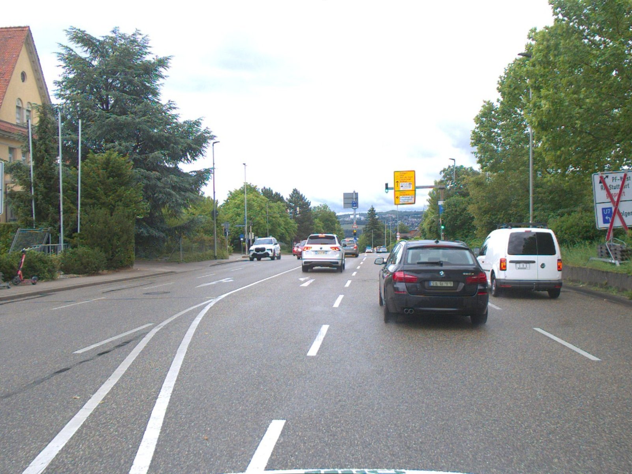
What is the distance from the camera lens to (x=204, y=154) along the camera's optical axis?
4432 centimetres

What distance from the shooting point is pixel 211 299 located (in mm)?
15994

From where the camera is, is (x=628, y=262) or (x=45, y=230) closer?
(x=628, y=262)

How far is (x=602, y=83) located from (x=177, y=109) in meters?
28.8

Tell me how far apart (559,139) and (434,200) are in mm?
52784

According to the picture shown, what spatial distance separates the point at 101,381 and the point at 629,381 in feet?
18.7

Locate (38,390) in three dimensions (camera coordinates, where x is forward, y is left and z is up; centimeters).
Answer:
(658, 284, -150)

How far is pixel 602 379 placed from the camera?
6957 mm

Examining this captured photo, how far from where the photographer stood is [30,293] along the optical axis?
2001 centimetres

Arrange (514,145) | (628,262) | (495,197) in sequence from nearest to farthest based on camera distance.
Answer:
(628,262) → (514,145) → (495,197)

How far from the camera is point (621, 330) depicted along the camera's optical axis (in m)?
10.7

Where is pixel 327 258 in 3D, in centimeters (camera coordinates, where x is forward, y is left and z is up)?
(2769, -50, -88)

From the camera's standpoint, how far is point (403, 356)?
8258 mm

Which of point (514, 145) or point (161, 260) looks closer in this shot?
point (514, 145)

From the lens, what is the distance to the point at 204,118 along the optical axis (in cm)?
4624

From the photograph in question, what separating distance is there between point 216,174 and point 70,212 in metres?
15.5

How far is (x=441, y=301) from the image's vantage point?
10.2m

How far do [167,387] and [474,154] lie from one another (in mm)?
31314

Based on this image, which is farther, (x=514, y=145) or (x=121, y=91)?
(x=121, y=91)

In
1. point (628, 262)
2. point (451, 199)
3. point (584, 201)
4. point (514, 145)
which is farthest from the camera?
point (451, 199)

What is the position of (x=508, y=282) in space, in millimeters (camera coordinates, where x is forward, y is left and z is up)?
(16079, -4879, -1096)

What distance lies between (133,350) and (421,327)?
4864mm

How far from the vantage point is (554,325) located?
11.3m
